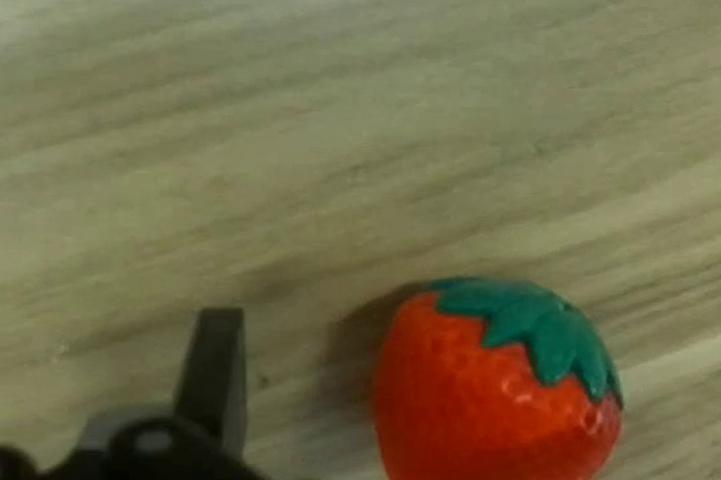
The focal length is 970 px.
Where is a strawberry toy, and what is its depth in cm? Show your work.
Pixel: (499, 407)
Edges: (375, 414), (620, 387)
Apparent size = sqrt((620 - 375)**2 + (414 - 387)**2) = 246 px
Actual size ~ 4.4 cm
Depth = focal length * actual size / apparent size = 970 * 4.4 / 246 = 17.3 cm
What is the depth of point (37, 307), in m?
0.182
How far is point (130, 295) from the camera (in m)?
0.185
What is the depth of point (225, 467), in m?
0.110
